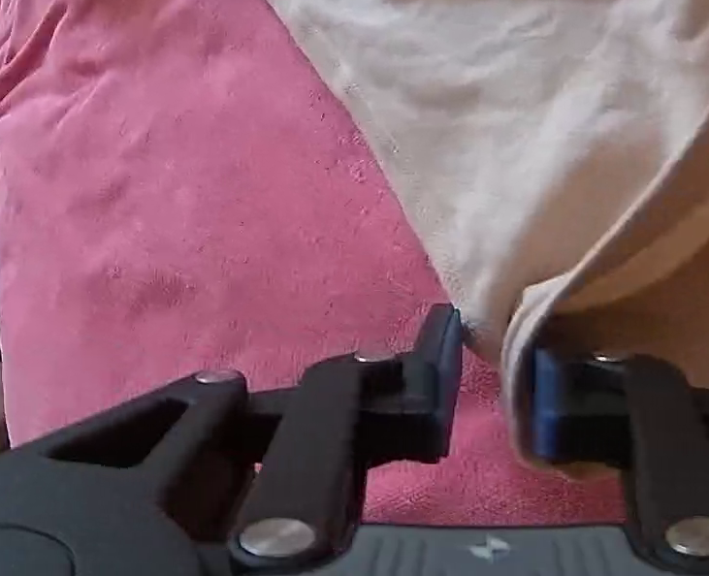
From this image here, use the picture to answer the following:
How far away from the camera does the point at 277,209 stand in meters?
0.229

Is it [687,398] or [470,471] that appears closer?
[687,398]

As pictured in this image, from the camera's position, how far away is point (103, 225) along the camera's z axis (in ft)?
0.958

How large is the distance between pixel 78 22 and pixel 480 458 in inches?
12.33

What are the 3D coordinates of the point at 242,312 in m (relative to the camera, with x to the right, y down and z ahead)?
(-0.036, 0.008, 0.231)

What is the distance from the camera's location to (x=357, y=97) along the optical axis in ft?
0.684

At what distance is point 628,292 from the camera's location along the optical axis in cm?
14.1

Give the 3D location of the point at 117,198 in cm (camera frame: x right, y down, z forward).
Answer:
(-9.9, -3.3, 28.9)

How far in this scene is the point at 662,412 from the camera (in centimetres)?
8.2

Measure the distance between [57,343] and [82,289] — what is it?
0.097ft

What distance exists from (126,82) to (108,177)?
0.046m

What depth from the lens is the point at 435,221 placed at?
181mm

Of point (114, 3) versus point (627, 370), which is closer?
point (627, 370)

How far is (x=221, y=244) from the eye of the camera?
243 mm

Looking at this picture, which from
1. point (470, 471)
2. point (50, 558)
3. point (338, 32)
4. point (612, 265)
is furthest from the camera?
point (338, 32)

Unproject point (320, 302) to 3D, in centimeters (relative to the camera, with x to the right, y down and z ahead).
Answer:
(-1.0, 0.4, 21.3)

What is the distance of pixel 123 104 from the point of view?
30.6 centimetres

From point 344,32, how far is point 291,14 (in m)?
0.032

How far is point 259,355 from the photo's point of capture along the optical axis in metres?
0.224

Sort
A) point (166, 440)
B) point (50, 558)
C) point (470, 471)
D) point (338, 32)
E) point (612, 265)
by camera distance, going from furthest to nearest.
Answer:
point (338, 32) > point (470, 471) > point (612, 265) > point (166, 440) > point (50, 558)

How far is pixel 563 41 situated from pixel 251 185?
0.116 m

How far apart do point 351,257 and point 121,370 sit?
11.2 cm

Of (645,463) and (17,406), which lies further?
(17,406)
